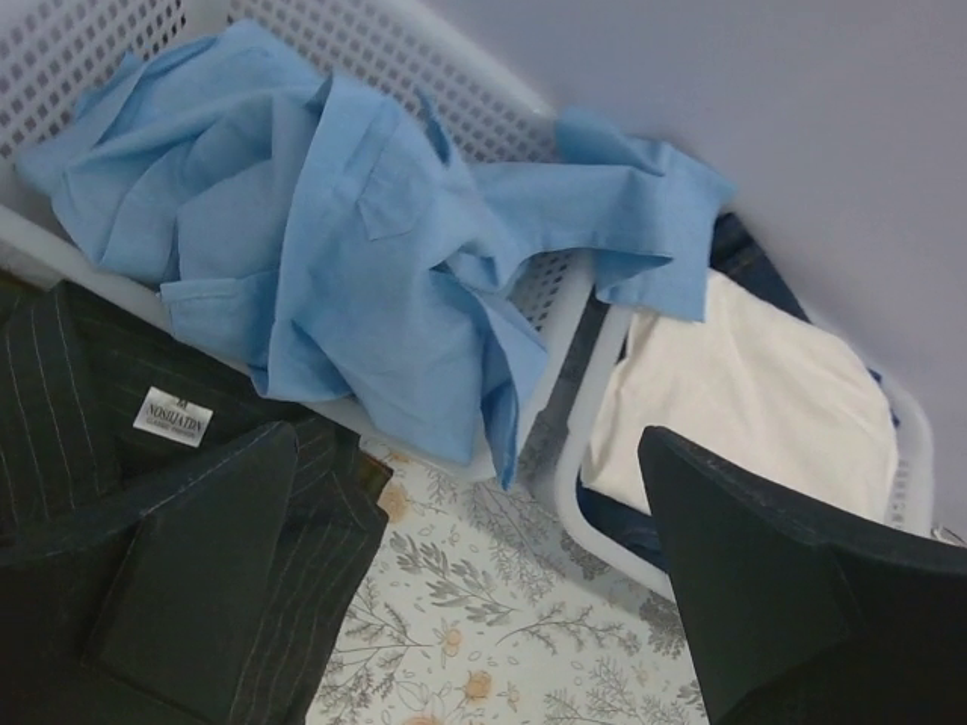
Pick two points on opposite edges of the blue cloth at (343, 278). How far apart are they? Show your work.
Actual size ≈ 13.2 cm
Opposite edges: (299, 401), (405, 112)
Size in the image = √((405 − 299)² + (401 − 112)²) = 308 px
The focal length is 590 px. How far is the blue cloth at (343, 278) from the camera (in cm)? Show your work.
Distance = focal length × actual size ÷ size in the image = 590 × 13.2 ÷ 308 = 25.3 cm
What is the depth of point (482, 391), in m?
0.296
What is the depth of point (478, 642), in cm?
41.6
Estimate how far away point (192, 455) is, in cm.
29.8
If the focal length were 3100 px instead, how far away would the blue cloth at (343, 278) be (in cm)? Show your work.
Distance = focal length × actual size ÷ size in the image = 3100 × 13.2 ÷ 308 = 132.9 cm
